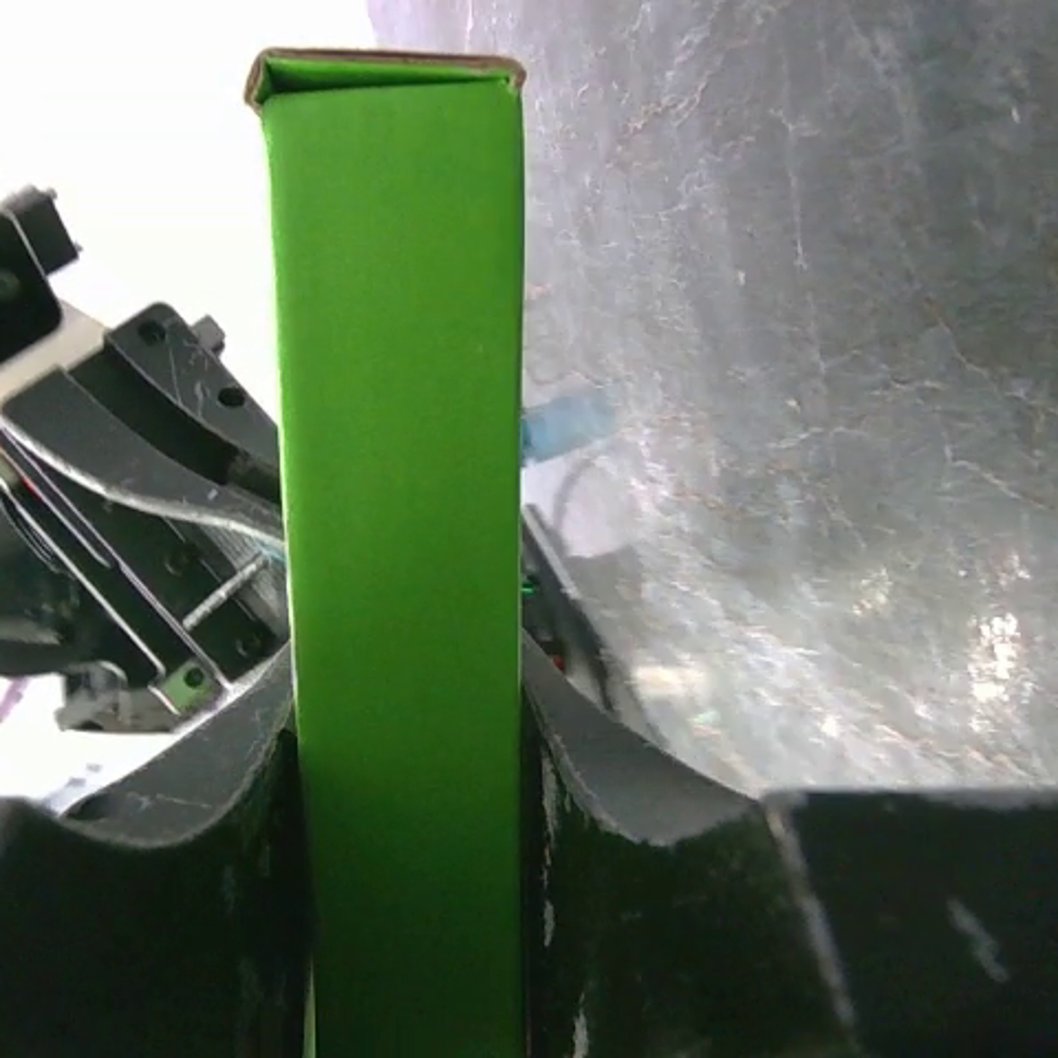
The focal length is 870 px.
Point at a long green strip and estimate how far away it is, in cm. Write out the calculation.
Location: (397, 181)
Endpoints: (290, 559), (517, 558)
Apparent size = √((517 − 290)² + (559 − 558)²) = 227 px
Actual size ≈ 2.3 cm
Distance from the camera = focal length × actual size ÷ apparent size = 870 × 2.3 ÷ 227 = 8.8 cm
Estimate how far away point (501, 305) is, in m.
0.084
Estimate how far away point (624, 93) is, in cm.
18.8
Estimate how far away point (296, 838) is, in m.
0.094
